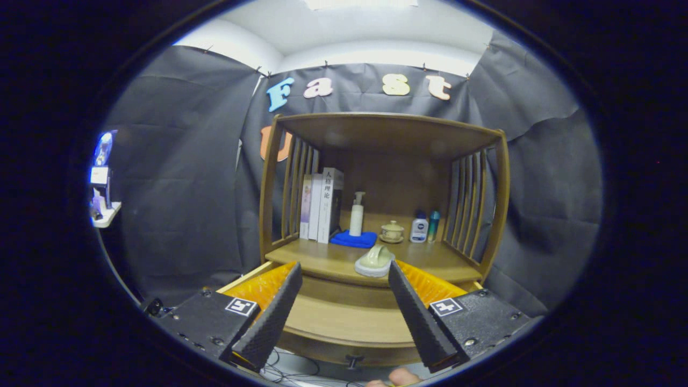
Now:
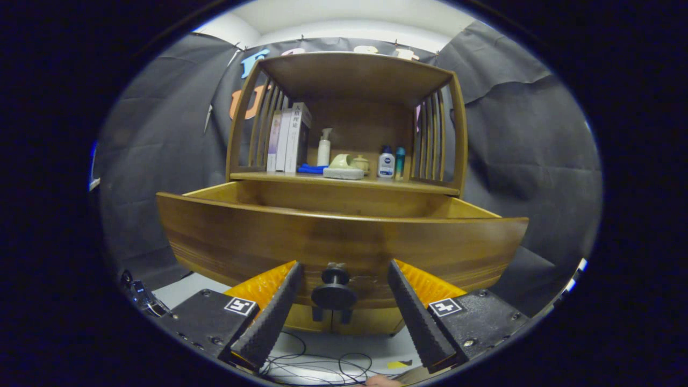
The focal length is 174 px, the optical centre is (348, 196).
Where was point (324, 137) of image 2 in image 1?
[357, 202]
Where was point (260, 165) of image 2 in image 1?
[293, 231]
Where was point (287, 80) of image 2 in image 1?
[313, 138]
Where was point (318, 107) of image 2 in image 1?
[350, 164]
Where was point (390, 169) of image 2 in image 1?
[423, 234]
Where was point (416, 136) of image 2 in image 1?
[453, 198]
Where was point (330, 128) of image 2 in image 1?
[363, 191]
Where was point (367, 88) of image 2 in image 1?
[403, 147]
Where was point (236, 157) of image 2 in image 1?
[267, 239]
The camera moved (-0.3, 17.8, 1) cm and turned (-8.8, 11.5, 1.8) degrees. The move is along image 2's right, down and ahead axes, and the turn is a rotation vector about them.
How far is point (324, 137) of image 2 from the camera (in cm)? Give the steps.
Match in image 1: (357, 202)
Lens distortion: too large to triangulate
Depth by eye ~ 62.4 cm
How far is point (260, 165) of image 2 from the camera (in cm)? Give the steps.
Match in image 1: (293, 231)
Lens distortion: too large to triangulate
Depth by eye ~ 48.6 cm
